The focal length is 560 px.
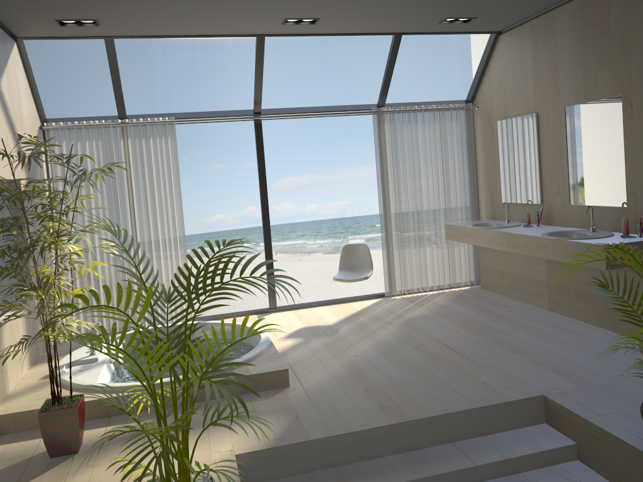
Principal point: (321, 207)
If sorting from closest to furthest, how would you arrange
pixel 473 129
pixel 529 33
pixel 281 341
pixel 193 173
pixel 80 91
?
pixel 281 341
pixel 529 33
pixel 473 129
pixel 80 91
pixel 193 173

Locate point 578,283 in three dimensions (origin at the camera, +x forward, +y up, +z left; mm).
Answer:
(4737, -651, -2186)

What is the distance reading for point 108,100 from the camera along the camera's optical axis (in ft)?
48.2

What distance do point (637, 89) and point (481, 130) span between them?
7.26 feet

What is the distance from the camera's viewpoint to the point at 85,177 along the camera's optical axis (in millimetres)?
3285

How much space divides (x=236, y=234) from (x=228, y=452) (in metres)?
13.3

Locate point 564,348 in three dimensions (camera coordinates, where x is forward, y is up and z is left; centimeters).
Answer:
(411, -104, -180)

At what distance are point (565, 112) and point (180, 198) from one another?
369 centimetres

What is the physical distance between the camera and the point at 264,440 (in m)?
3.00

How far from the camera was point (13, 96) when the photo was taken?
14.5ft

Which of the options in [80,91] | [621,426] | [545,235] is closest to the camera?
[621,426]

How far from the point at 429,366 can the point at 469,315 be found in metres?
1.39

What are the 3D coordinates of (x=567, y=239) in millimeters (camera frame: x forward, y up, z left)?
(4252, -243, -1881)

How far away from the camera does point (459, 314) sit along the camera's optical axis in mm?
5282

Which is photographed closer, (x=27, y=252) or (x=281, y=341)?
(x=27, y=252)

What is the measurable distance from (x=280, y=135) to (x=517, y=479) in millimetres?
13867

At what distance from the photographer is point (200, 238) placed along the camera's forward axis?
15779 mm

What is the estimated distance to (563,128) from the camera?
4944mm

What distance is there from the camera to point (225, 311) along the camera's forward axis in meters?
16.0

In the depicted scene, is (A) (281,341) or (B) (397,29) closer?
(A) (281,341)

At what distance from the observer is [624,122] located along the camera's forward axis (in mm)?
4265

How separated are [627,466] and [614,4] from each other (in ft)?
10.8

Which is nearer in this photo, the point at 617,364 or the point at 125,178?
the point at 617,364
